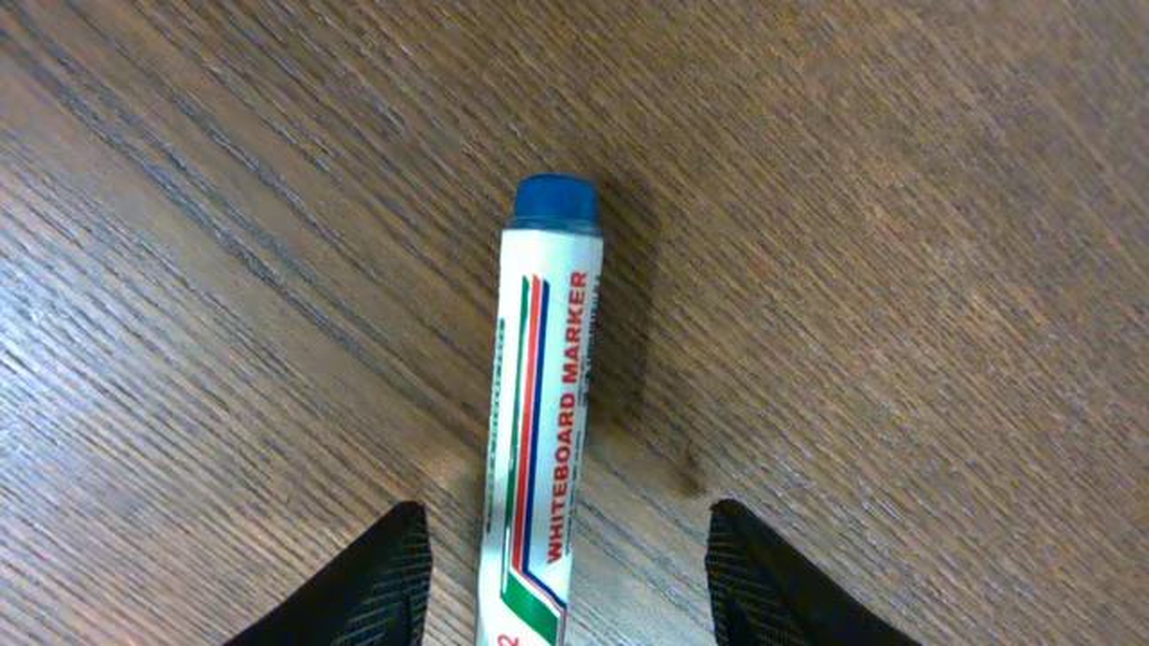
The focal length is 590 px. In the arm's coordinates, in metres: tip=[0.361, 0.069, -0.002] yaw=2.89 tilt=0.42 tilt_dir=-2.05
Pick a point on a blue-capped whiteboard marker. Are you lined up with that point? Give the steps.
Blue-capped whiteboard marker: pixel (546, 395)
Going straight down, the gripper lands at: (570, 530)
Offset right in the image ≈ -0.004 m
Offset up in the image ≈ 0.023 m
Image right, in the arm's axes = (cos(yaw), sin(yaw)) = (cos(2.89), sin(2.89)) = (-0.969, 0.249)
Image up, in the arm's axes = (-sin(yaw), cos(yaw)) = (-0.249, -0.969)
Move = offset right * image right + offset up * image up = -0.004 * (-0.969, 0.249) + 0.023 * (-0.249, -0.969) = (-0.002, -0.023) m
Goal = tip + move = (0.361, 0.069) + (-0.002, -0.023) = (0.359, 0.046) m
Length of the move = sqrt((-0.002)^2 + (-0.023)^2) = 0.023 m
Lined up (within 0.02 m)? 0.023 >= 0.02, so no
